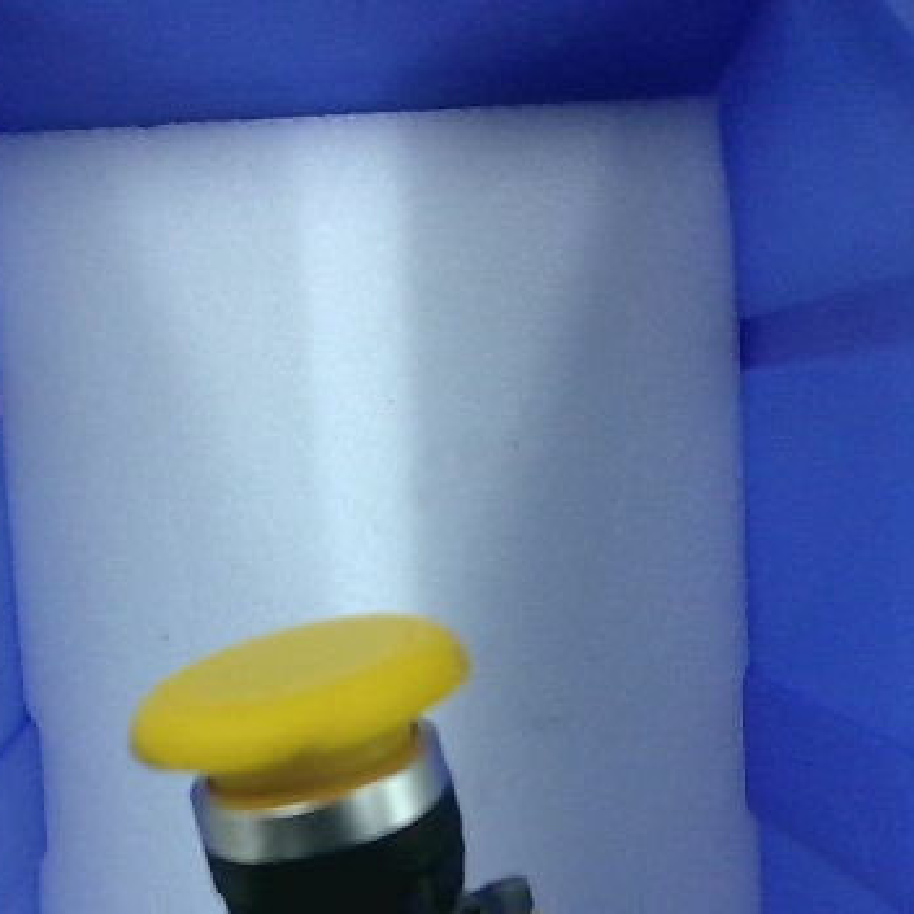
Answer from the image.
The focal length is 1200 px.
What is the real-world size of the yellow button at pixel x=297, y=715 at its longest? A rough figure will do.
0.04 meters.

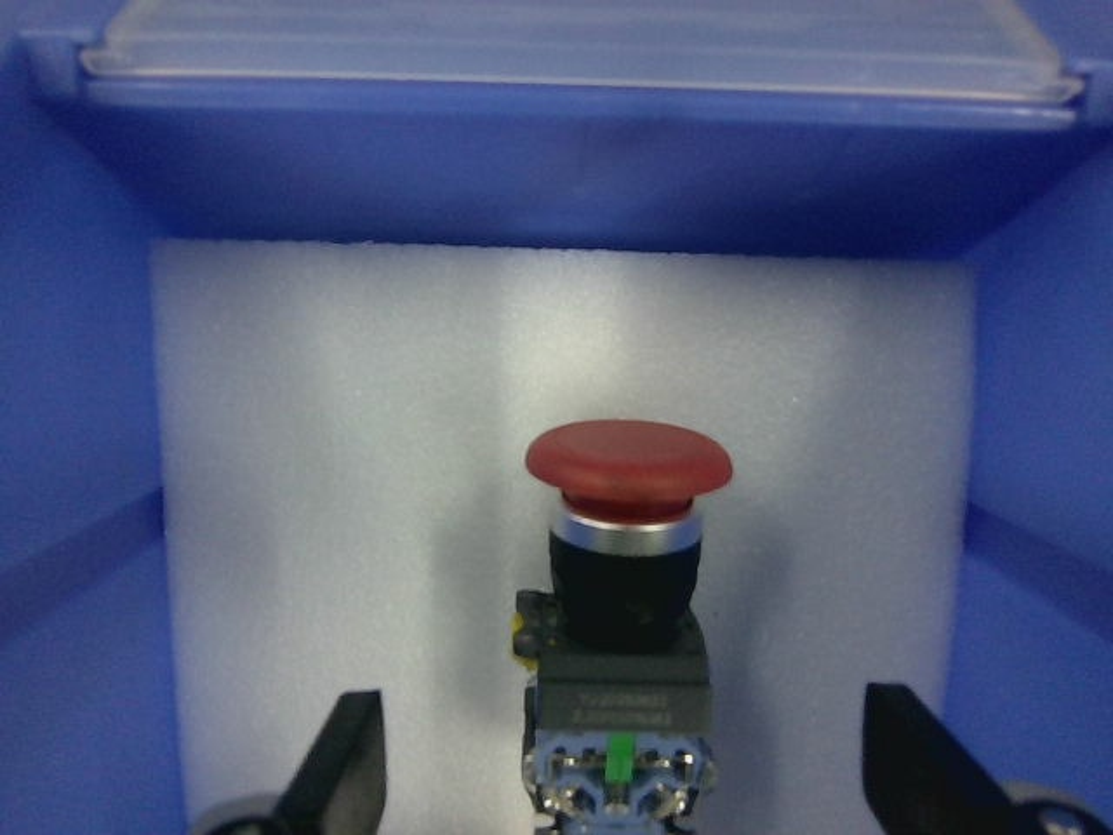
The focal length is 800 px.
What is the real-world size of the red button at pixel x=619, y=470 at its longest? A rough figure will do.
0.04 meters.

